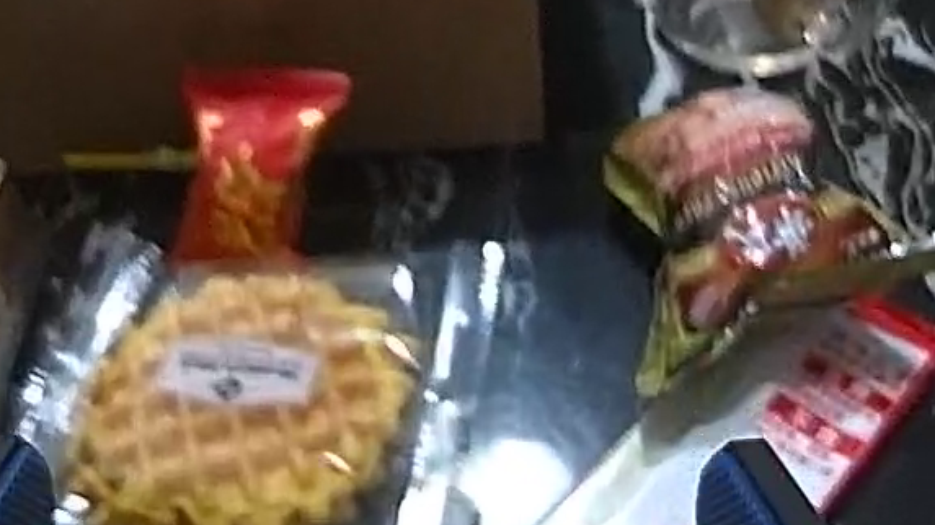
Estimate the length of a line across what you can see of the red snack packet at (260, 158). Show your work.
True size: about 5.8 cm
Edges: (255, 259), (266, 68)
Apparent size = sqrt((266 - 255)^2 + (259 - 68)^2) = 191 px
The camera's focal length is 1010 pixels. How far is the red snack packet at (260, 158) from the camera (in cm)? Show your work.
Depth = focal length * true size / apparent size = 1010 * 5.8 / 191 = 30.7 cm
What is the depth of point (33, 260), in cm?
31.3
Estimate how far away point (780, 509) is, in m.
0.100
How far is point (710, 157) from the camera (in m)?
0.254
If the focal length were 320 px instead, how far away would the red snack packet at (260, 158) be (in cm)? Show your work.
Depth = focal length * true size / apparent size = 320 * 5.8 / 191 = 9.7 cm
